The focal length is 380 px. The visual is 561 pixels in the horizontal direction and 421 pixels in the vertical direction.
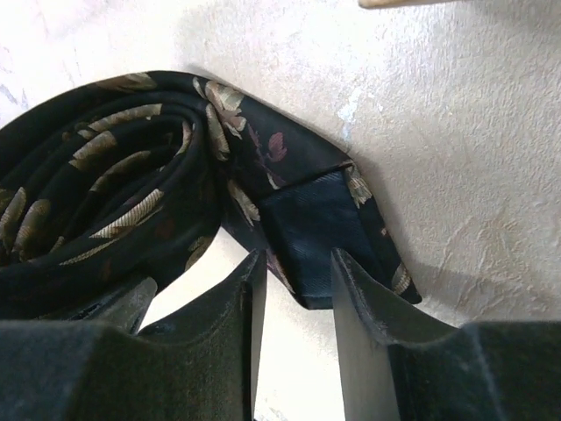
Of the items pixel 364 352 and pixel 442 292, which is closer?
pixel 364 352

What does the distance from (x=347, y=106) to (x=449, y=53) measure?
3.7 cm

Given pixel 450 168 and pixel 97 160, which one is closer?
pixel 450 168

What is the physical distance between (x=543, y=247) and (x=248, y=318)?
0.083m

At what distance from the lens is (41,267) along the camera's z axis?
12.1cm

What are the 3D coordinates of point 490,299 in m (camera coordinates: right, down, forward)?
(0.068, 0.029, 0.118)

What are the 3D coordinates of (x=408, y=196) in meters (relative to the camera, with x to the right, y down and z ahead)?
(0.042, -0.005, 0.124)

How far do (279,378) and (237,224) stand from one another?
0.117 m

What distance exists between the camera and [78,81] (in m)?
0.259

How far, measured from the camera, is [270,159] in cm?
15.1

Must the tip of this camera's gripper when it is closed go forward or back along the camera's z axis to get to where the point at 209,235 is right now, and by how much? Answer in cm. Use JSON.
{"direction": "forward", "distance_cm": 2.4}

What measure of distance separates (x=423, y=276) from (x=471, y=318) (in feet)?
0.069

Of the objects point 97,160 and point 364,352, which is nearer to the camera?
point 364,352

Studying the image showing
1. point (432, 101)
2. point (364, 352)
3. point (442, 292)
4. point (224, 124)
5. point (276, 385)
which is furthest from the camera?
point (276, 385)

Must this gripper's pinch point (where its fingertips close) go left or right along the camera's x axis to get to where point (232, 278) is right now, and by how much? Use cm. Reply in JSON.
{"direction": "left", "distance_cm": 2.1}

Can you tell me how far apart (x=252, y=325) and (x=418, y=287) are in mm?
69

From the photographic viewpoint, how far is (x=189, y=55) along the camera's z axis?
17.2cm

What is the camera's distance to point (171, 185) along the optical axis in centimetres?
14.4

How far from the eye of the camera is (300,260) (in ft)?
0.525

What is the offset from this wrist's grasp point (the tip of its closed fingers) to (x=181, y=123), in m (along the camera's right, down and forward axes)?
(-0.049, -0.055, 0.015)

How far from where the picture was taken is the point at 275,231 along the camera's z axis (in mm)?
162

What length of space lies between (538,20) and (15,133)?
6.84 inches

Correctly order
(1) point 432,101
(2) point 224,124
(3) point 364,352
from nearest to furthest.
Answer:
1. (3) point 364,352
2. (1) point 432,101
3. (2) point 224,124

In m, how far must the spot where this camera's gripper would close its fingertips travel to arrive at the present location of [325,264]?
0.012

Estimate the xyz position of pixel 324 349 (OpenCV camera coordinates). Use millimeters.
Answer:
(23, 71, 193)

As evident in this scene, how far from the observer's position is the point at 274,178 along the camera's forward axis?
0.502 feet

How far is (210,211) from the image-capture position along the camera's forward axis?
169 mm
